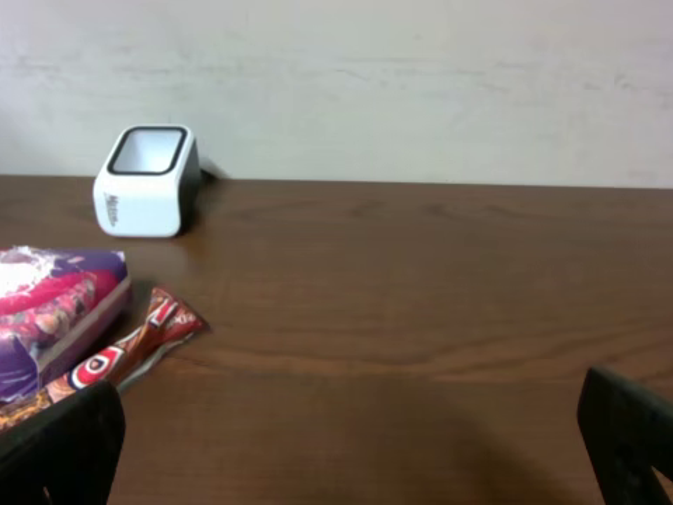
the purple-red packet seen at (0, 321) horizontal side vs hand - left
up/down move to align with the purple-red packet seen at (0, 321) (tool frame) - down by 0.079 metres
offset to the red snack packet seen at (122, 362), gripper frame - left by 0.144 metres; down by 0.119 metres; forward by 0.167 metres
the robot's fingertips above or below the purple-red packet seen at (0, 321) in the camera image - below
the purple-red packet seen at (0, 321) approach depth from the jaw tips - 0.154 metres
